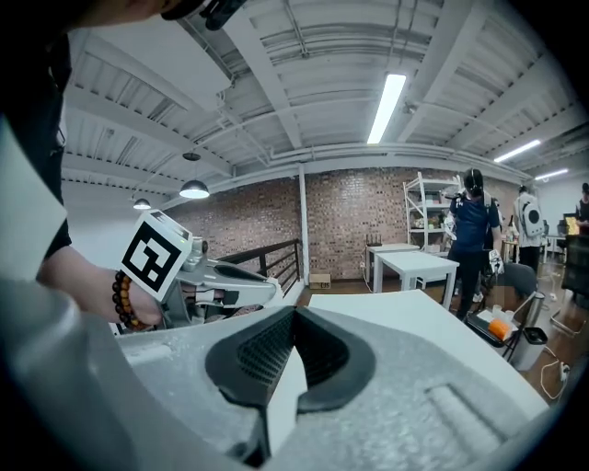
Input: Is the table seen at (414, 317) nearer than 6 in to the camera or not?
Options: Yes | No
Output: No
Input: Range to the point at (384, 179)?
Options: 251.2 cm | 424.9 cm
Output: 251.2 cm
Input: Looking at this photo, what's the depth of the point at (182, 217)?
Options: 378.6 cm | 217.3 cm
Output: 378.6 cm
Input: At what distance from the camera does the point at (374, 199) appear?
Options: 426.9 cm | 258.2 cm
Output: 258.2 cm
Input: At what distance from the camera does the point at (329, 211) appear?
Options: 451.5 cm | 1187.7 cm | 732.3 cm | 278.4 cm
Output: 278.4 cm
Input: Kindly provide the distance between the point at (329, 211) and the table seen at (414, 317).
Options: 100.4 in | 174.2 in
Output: 100.4 in
